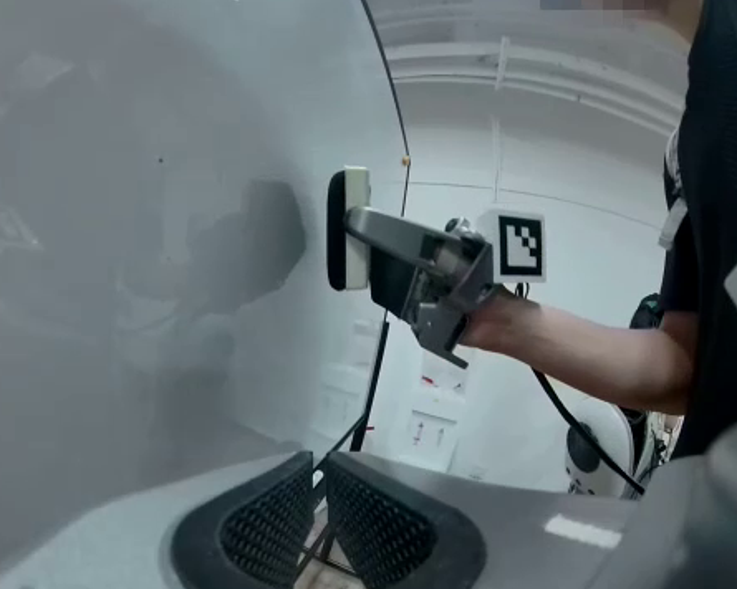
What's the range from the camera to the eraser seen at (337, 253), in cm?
That's 22.8 centimetres.
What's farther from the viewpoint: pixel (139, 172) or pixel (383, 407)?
pixel (383, 407)
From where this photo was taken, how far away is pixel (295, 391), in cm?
Its depth is about 32.4 centimetres.
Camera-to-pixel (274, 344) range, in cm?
26.0 centimetres from the camera.
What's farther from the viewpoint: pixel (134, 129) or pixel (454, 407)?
Pixel (454, 407) is more distant.
